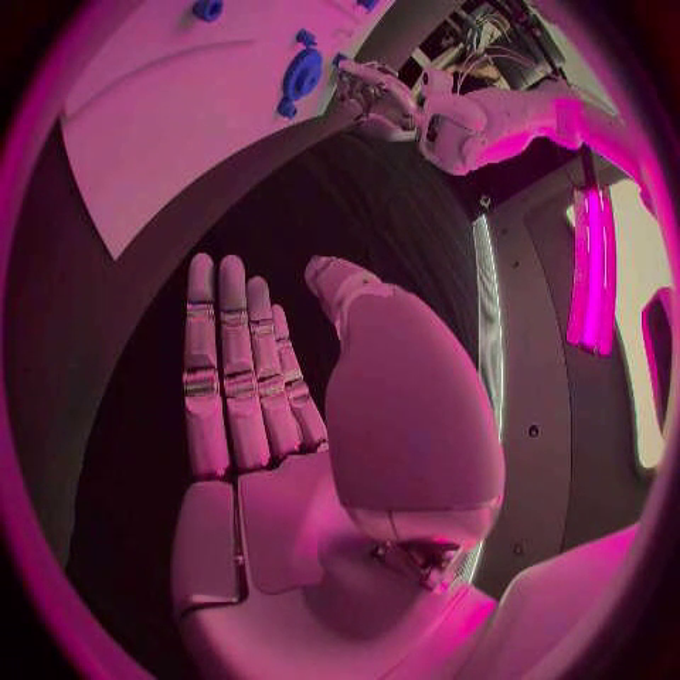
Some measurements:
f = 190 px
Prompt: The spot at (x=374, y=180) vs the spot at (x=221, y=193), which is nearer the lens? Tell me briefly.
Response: The spot at (x=221, y=193) is in front.

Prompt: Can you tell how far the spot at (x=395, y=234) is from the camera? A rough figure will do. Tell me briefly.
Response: Somewhere near 100cm.

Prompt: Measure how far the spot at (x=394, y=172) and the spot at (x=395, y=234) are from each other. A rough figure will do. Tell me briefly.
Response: Around 57cm.

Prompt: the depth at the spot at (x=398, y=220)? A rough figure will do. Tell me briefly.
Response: The spot at (x=398, y=220) sits about 104cm away.

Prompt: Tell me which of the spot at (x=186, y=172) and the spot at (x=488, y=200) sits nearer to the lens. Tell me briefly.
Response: Going with the spot at (x=186, y=172).

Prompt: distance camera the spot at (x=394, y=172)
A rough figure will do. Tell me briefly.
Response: Around 118cm.

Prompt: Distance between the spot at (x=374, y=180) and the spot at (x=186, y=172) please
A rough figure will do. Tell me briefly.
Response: ~117cm

